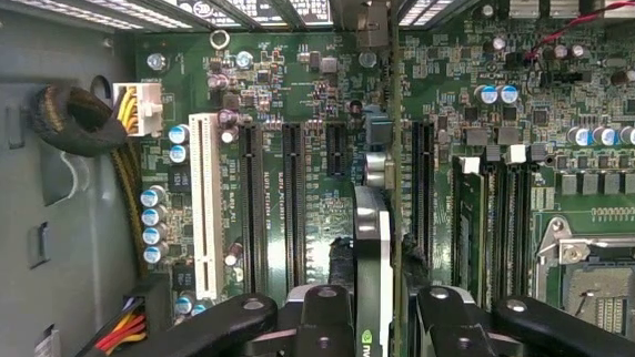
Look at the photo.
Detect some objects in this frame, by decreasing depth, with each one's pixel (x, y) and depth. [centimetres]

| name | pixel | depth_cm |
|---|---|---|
| black RAM slot | [252, 184] | 21.0 |
| black RAM slot | [292, 134] | 20.9 |
| black RAM slot | [423, 149] | 20.9 |
| black RAM slot | [335, 134] | 20.8 |
| silver cylindrical capacitor | [155, 253] | 20.6 |
| silver cylindrical capacitor | [153, 235] | 20.5 |
| silver cylindrical capacitor | [151, 216] | 20.5 |
| silver cylindrical capacitor | [152, 196] | 20.5 |
| silver cylindrical capacitor | [602, 135] | 20.4 |
| silver cylindrical capacitor | [485, 94] | 20.4 |
| silver cylindrical capacitor | [577, 135] | 20.3 |
| white PCI slot | [207, 192] | 20.1 |

